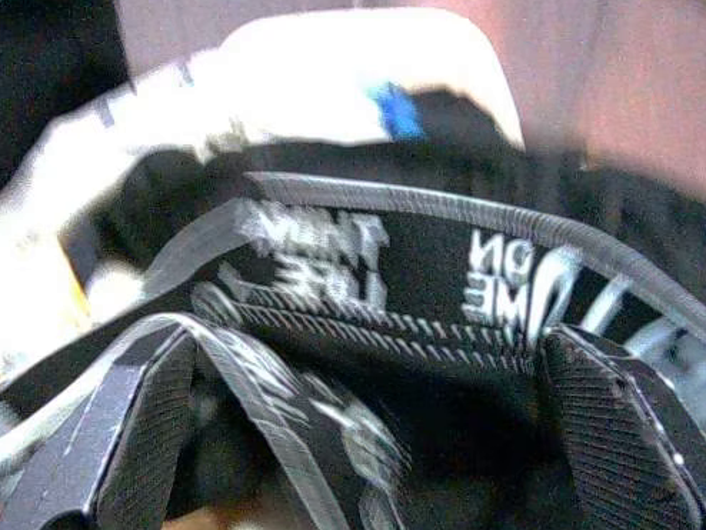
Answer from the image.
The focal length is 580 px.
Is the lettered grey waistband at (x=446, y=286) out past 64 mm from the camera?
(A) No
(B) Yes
B
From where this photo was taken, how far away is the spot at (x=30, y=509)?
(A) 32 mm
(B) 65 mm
B
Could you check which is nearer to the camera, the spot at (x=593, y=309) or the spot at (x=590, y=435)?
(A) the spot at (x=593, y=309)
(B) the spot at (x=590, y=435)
B
